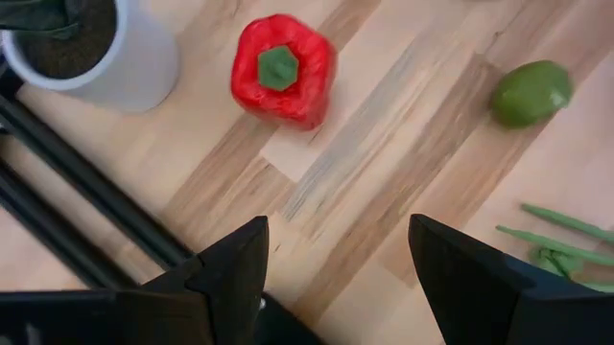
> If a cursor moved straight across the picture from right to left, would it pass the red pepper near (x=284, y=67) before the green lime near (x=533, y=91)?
no
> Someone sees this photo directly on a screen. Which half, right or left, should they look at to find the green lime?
right
